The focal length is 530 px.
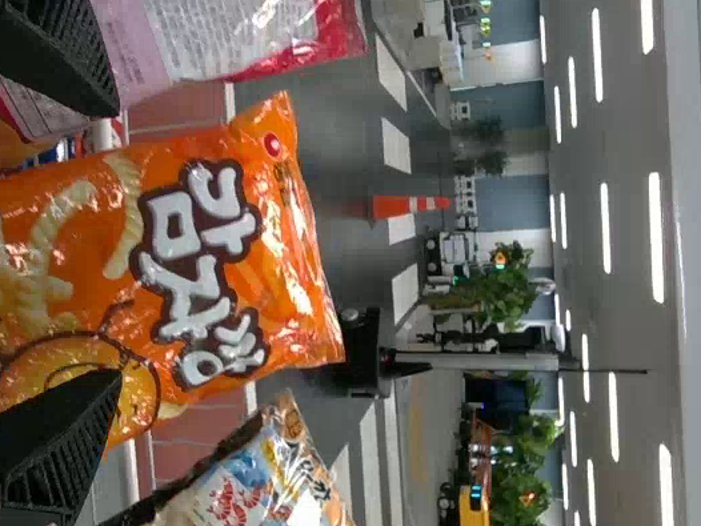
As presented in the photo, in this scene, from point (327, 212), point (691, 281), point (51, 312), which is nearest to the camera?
point (51, 312)

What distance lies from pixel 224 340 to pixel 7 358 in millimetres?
100

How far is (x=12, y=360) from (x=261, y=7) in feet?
0.699

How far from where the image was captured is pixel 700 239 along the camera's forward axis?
0.262 metres

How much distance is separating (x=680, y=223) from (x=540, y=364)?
11.956 ft

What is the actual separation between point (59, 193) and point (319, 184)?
10.396ft

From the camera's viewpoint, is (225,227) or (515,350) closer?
(225,227)

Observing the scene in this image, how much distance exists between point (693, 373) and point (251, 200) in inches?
9.34

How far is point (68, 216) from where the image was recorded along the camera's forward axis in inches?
8.67

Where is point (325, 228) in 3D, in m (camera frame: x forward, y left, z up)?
(3.438, 0.164, 0.229)

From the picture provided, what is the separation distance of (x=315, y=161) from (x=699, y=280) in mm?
3150

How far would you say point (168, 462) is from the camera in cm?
36.3

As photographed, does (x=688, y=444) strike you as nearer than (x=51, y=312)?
No

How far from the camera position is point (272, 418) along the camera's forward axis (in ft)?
1.028

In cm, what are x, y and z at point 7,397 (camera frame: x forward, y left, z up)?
(22.3, 14.9, -5.9)

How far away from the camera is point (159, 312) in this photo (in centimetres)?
25.0

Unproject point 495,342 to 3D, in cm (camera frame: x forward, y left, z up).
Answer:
(376.2, -101.1, -56.0)

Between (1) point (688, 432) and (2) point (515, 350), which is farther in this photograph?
(2) point (515, 350)

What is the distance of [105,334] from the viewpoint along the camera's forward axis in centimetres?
23.8

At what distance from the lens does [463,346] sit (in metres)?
3.774

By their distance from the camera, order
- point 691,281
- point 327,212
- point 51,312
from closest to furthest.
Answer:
point 51,312 < point 691,281 < point 327,212

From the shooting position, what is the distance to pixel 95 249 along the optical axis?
0.227 metres

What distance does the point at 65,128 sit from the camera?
26.1 cm
